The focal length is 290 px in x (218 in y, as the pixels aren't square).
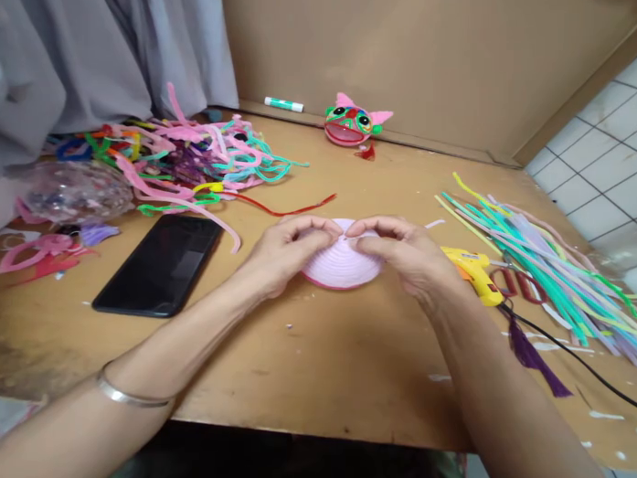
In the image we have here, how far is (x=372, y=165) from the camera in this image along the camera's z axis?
0.61 metres

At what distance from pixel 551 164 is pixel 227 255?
0.82 m

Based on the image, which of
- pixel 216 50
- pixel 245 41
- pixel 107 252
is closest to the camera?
pixel 107 252

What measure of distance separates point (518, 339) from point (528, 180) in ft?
1.92

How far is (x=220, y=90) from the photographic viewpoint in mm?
512

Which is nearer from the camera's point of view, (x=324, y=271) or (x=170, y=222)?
(x=324, y=271)

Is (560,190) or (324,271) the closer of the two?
(324,271)

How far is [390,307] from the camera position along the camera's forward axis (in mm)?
347

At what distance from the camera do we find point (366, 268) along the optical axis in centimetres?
29.6

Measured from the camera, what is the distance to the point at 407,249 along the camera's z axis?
0.24 meters

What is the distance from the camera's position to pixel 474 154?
0.75 meters

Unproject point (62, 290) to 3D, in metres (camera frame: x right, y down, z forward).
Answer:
(-0.260, 0.068, 0.296)

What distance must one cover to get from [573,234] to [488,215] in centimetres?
20.3

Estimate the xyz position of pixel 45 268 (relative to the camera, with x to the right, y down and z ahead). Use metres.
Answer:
(-0.294, 0.042, 0.312)

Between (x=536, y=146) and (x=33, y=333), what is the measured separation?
1046 millimetres

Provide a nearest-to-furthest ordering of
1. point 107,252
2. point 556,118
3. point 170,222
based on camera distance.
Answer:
point 107,252 < point 170,222 < point 556,118

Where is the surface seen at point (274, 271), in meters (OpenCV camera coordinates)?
(-0.036, 0.035, 0.236)

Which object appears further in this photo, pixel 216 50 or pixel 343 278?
pixel 216 50

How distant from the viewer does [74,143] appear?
316 millimetres

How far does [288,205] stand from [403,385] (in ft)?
1.13

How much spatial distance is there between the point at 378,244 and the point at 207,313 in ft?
0.52

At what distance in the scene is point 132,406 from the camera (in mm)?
203

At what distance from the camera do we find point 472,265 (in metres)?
0.41
